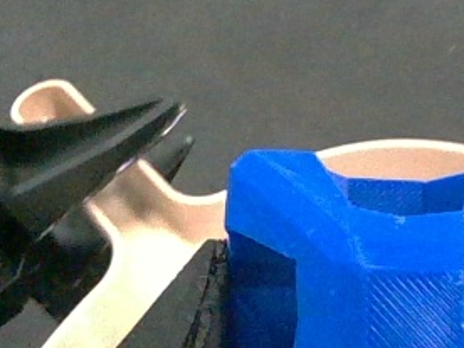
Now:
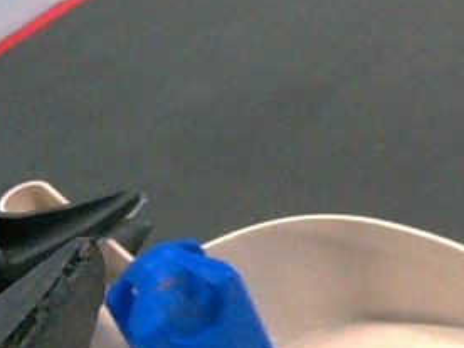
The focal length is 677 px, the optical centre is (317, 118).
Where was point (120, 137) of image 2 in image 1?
[162, 27]
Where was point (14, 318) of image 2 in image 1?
on the gripper
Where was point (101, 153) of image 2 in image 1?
[142, 45]
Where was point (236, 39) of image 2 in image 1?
out of view
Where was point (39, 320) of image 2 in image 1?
on the gripper
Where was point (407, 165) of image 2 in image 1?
out of view
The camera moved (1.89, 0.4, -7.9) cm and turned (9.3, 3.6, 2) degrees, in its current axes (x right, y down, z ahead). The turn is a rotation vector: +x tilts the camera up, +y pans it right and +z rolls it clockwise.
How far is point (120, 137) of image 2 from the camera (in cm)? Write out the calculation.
Same point in image 1: (162, 27)
Lens distortion: small
Without the rotation = (162, 27) rotated by (-9.3, -3.6, -2) degrees = (117, 143)
Disparity in y = 143 - 137 = 6 px, too small to triangulate
Depth ~ 80.6 cm
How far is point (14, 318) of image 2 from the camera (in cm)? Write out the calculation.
Same point in image 1: it moves with the camera, so can't triangulate
Depth ~ 8.0 cm
